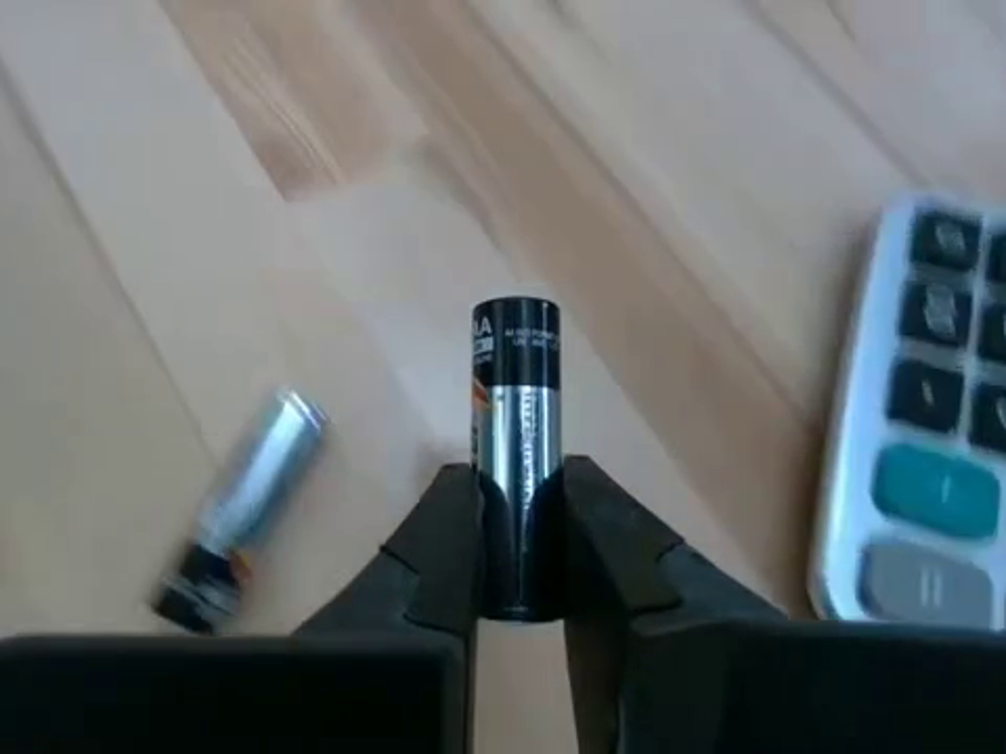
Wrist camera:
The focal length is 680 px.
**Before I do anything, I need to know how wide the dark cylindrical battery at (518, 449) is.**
0.012 m

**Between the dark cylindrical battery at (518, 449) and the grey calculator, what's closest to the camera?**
The dark cylindrical battery

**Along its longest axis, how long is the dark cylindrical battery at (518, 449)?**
0.044 m

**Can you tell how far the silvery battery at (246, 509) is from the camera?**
0.136 m

